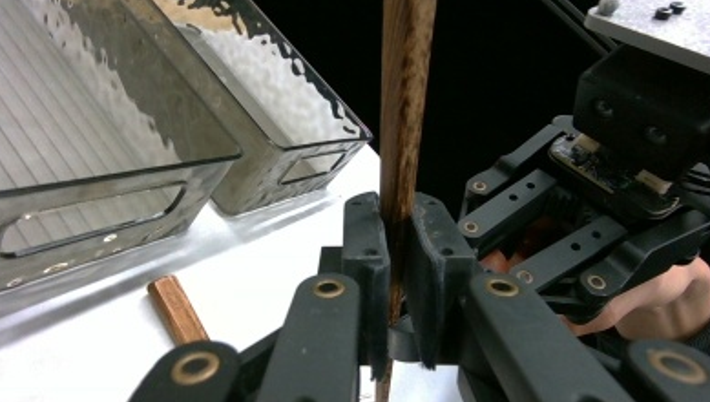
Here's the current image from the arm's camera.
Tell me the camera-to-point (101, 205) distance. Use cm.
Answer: Approximately 24.1 cm.
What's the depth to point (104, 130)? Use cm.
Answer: Depth: 28.0 cm.
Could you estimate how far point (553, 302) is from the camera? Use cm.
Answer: Around 12.7 cm.
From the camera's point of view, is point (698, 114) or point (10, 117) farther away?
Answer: Looks like point (10, 117).
